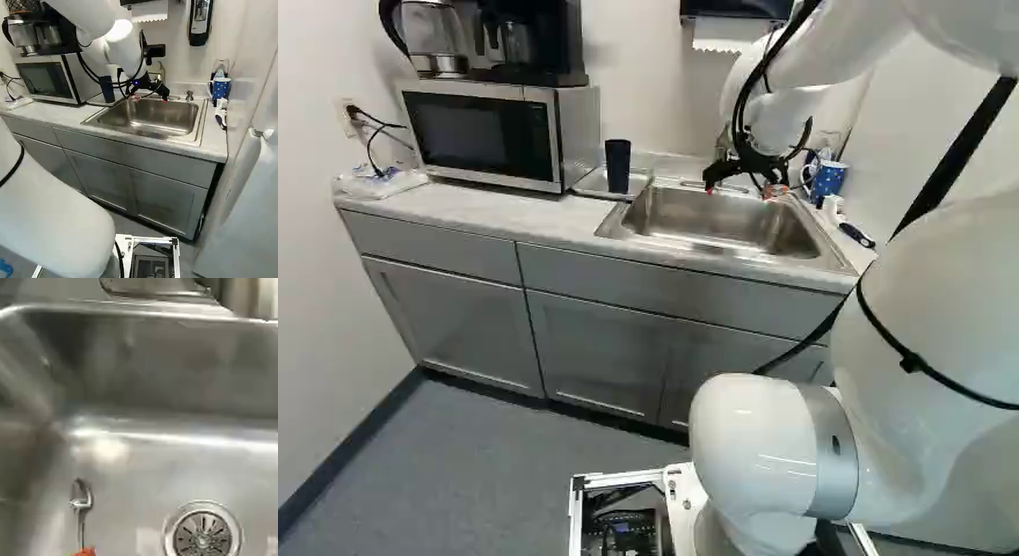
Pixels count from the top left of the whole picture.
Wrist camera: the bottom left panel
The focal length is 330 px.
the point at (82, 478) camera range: 53.6 centimetres
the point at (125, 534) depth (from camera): 48.6 centimetres
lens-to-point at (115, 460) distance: 53.9 centimetres
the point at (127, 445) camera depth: 54.4 centimetres
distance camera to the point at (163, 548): 46.5 centimetres
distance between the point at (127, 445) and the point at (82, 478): 8.5 centimetres
